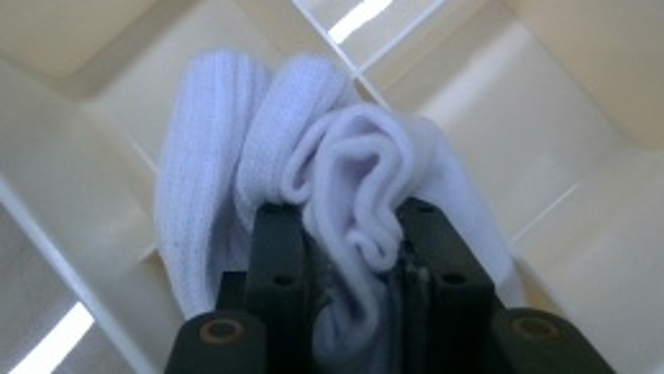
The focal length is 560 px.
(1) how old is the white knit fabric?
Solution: can't tell from the photo
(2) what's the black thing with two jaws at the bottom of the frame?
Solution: a gripper
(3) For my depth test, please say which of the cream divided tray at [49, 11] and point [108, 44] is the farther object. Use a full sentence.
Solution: Of the pair the cream divided tray at [49, 11] and point [108, 44], the one farther out is point [108, 44].
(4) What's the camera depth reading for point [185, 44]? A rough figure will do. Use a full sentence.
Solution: The estimated depth of point [185, 44] from the camera is 0.16 metres.
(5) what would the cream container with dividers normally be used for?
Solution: sorting and storing items
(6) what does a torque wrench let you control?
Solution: how tight a bolt gets
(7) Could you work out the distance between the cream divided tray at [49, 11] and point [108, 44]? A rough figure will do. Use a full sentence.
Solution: A straight line from the cream divided tray at [49, 11] to point [108, 44] would be 0.03 metres long.
